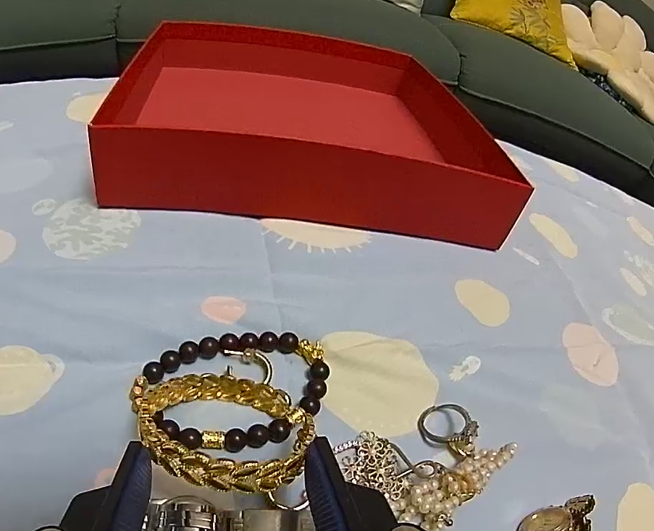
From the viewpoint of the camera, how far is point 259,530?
11.2 cm

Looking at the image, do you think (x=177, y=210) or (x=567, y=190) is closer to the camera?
(x=177, y=210)

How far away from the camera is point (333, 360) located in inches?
7.09

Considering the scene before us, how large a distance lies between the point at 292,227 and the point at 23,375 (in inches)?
5.92

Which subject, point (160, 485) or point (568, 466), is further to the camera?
point (568, 466)

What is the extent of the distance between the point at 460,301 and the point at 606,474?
0.119m

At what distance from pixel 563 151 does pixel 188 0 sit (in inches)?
35.73

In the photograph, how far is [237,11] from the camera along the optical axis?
78.2 cm

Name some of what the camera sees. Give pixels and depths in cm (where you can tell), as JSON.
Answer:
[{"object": "gold chain bracelet", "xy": [222, 436]}, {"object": "silver watch", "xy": [222, 530], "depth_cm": 11.1}]

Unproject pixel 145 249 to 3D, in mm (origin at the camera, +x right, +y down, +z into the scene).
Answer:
(-85, -9, 201)

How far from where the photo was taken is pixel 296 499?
134 mm

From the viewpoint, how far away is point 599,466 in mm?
175

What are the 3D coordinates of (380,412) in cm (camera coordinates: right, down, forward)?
(2.2, 5.6, 16.7)

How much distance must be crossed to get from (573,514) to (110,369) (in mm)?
194

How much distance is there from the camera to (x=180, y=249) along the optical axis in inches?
8.10

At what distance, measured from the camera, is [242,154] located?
207mm

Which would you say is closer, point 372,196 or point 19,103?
point 372,196

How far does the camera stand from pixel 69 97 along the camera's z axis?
315 mm
